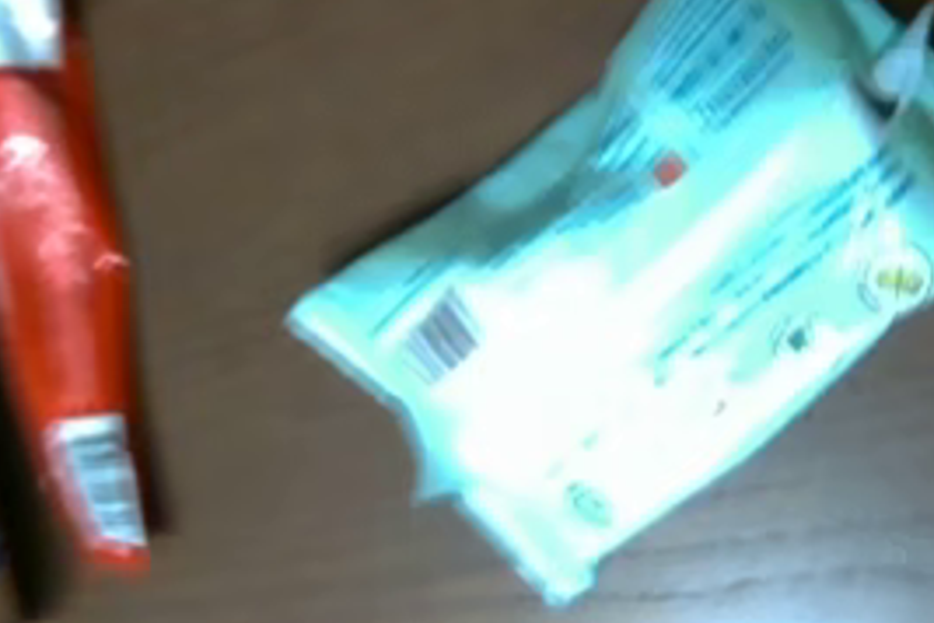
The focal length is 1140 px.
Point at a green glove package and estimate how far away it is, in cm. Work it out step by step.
Location: (617, 313)
Endpoints: (415, 438), (929, 11)
Size in the image = sqrt((929 - 415)^2 + (438 - 11)^2) = 668 px
Real size ≈ 13.1 cm
Depth = focal length * real size / size in the image = 1140 * 13.1 / 668 = 22.4 cm
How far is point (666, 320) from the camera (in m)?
0.217
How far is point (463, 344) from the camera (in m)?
0.230
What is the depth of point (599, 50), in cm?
22.4
